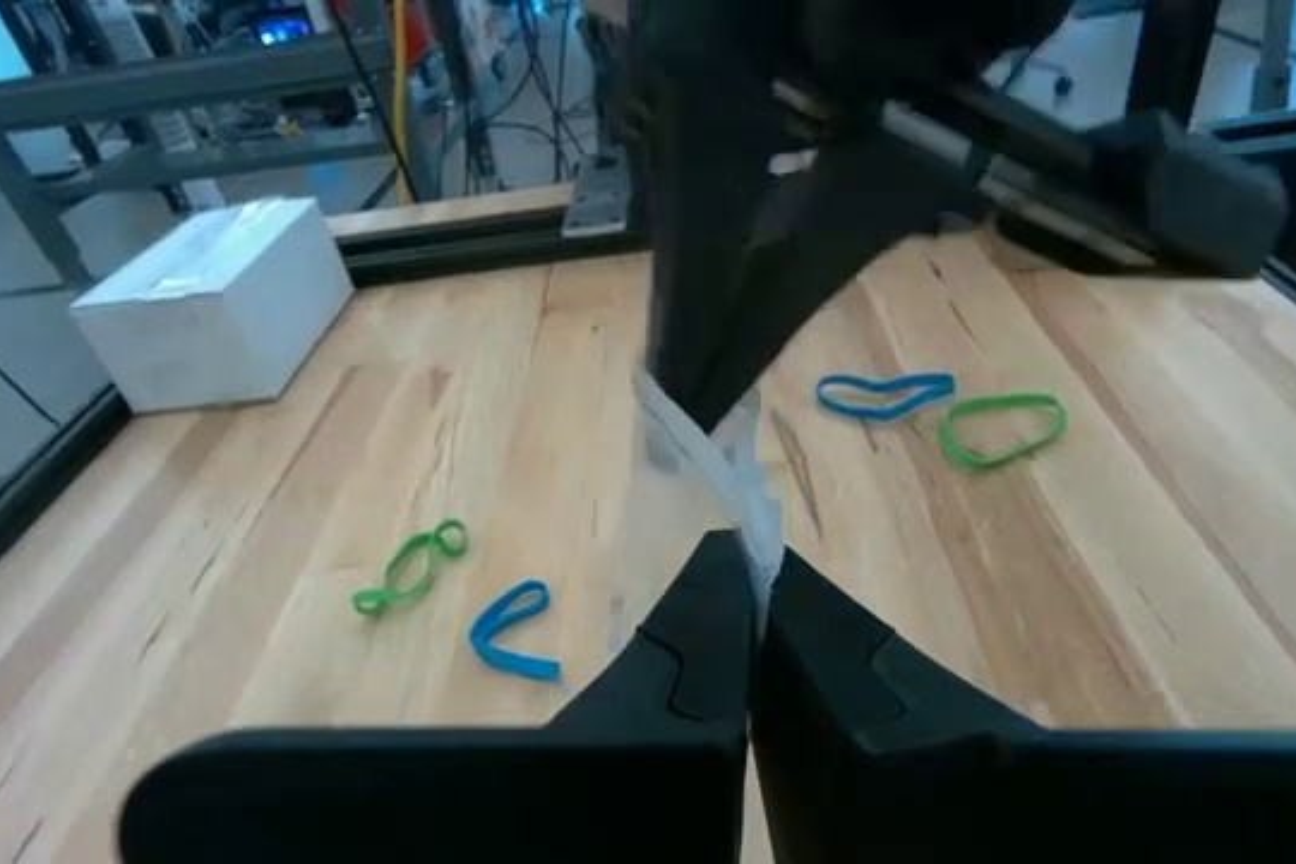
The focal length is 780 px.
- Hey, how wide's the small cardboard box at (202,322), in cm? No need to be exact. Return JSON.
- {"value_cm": 18}
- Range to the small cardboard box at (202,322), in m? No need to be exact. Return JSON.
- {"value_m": 0.47}
